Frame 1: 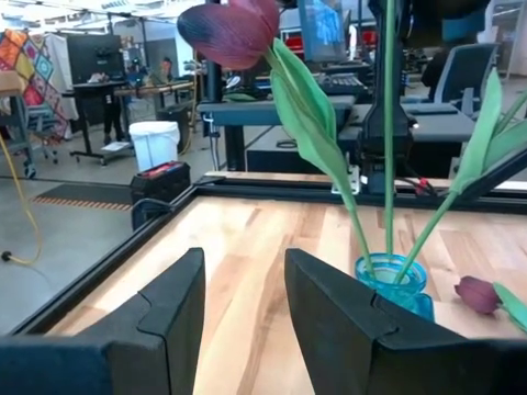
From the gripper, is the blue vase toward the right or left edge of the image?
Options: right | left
right
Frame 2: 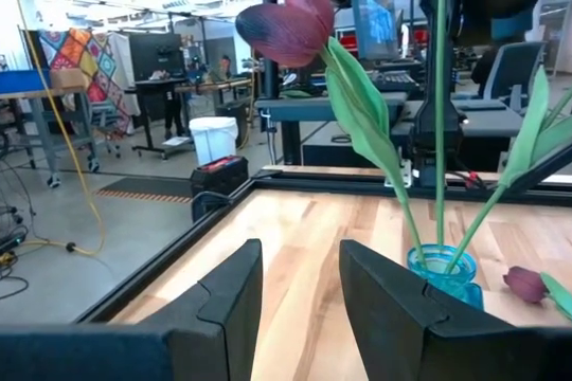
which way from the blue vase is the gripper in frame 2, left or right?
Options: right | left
left
